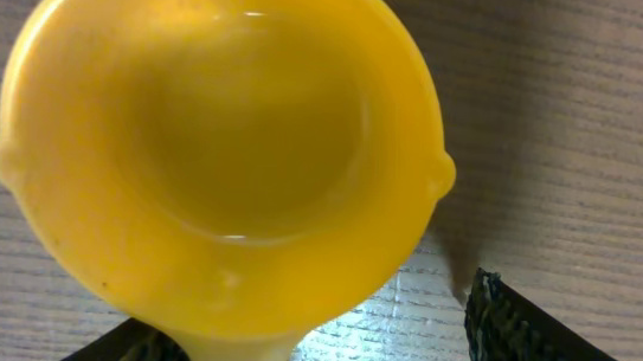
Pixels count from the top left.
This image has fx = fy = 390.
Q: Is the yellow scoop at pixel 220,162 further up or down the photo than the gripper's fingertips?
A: In the photo, the yellow scoop at pixel 220,162 appears further up.
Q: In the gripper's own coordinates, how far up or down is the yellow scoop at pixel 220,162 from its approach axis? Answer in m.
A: Move the gripper 0.035m up.
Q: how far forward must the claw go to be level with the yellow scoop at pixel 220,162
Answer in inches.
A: Something like 0.3in.
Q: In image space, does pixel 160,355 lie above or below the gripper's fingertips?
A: Pixel 160,355 appears below the gripper's fingertips in the frame.
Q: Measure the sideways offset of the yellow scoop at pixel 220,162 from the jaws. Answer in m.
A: My estimate is 0.027m to the left.
